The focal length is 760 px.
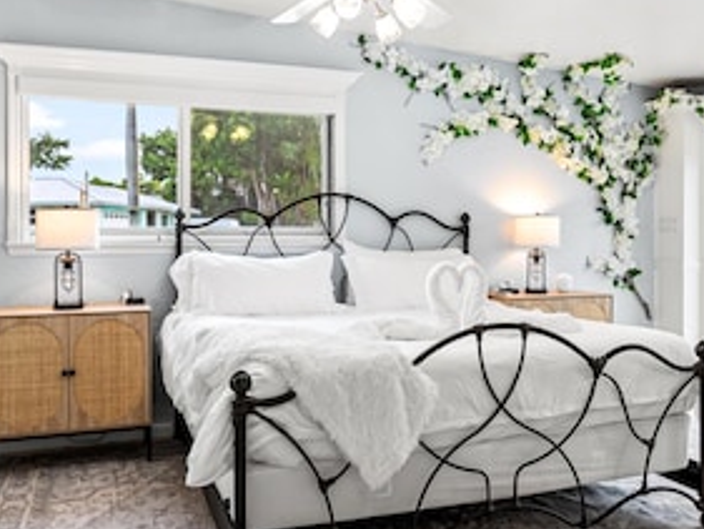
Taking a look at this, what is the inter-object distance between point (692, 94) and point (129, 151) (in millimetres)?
4029

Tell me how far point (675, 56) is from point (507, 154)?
50.2 inches

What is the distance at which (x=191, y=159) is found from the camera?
4.65m

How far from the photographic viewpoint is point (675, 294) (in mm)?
5602

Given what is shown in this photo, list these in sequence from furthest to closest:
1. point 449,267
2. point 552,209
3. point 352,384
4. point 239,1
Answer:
point 552,209, point 239,1, point 449,267, point 352,384

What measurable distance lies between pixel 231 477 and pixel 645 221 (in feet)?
14.3

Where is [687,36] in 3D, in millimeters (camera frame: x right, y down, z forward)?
(2047, -1391, 4524)

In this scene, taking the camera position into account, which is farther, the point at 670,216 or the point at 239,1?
the point at 670,216

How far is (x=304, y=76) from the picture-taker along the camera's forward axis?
4715mm

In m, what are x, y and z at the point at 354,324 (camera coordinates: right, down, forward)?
(0.02, 0.26, 3.43)

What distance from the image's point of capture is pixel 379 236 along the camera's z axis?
4.99 meters

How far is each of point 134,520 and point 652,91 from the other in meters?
4.76

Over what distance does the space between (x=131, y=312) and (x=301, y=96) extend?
173cm

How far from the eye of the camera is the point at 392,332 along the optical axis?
3.01m

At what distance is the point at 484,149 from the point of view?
530 centimetres

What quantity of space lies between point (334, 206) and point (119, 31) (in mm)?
1651

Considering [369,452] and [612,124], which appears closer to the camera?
[369,452]

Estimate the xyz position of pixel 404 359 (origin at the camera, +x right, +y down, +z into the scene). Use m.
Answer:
(0.18, 0.32, 2.60)

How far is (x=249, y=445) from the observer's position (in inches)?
97.4

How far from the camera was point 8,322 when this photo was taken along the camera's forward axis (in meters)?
3.79

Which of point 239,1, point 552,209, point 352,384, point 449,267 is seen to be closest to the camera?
point 352,384

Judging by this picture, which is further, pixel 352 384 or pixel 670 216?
pixel 670 216

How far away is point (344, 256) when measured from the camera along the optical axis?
4725 mm
